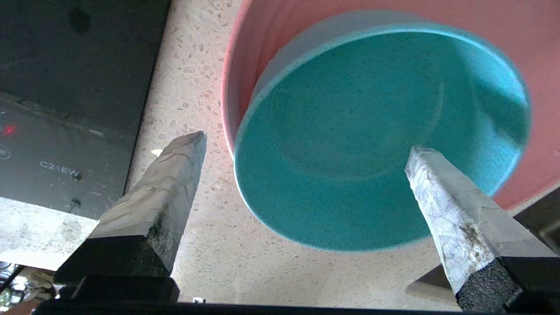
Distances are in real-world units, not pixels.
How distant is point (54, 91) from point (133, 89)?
1.57 inches

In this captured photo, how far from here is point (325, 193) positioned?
18.5 centimetres

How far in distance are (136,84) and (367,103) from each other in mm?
122

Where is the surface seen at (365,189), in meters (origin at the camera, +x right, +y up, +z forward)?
(0.055, -0.019, 0.186)

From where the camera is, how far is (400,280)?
11.71 inches

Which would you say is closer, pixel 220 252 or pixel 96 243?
pixel 96 243

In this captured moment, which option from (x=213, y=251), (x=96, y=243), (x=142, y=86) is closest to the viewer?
(x=96, y=243)

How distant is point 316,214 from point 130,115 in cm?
12.2

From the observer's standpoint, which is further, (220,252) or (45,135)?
(220,252)

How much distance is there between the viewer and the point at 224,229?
9.05 inches

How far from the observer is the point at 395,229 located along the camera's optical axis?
172 mm

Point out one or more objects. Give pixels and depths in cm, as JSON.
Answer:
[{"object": "pink plate", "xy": [503, 26], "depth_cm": 13.8}, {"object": "teal-blue bowl", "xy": [372, 109], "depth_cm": 16.1}, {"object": "black cooktop", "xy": [66, 87], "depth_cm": 14.3}]

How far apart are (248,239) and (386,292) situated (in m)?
0.178

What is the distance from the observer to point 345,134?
0.170m

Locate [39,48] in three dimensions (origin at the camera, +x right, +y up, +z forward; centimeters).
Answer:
(-11.2, 5.2, 13.1)

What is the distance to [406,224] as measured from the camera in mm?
171

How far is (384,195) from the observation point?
18.2cm

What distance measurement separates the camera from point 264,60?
13.6cm
